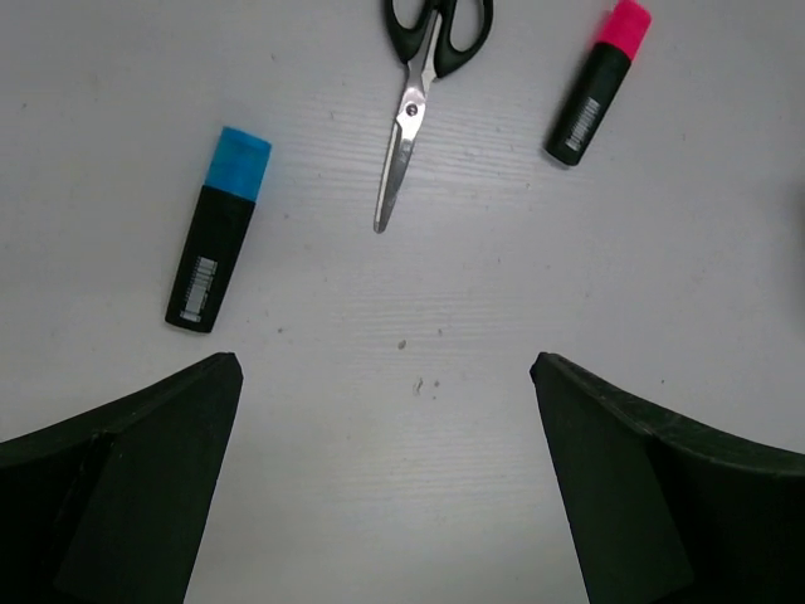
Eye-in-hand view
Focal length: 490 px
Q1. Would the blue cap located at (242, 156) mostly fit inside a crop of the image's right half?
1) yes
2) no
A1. 2

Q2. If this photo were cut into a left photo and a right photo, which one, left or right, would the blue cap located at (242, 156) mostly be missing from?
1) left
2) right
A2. 2

